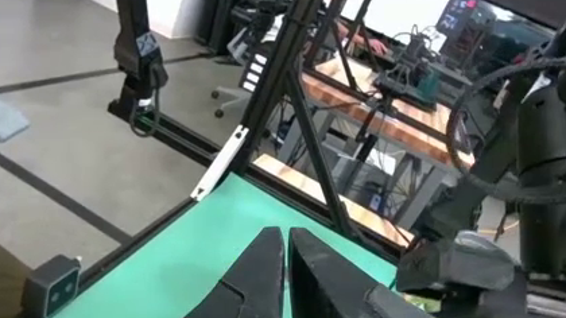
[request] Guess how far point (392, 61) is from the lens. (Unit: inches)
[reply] About 81.3 in from the camera.
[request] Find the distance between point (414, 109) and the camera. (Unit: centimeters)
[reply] I'd estimate 201.4 cm.
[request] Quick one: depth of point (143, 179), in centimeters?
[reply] It's roughly 223.2 cm from the lens.
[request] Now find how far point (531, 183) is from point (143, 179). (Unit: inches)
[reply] About 85.1 in.
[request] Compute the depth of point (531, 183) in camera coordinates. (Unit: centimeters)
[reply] Maybe 25.3 cm.
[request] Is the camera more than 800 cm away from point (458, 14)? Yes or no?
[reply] no
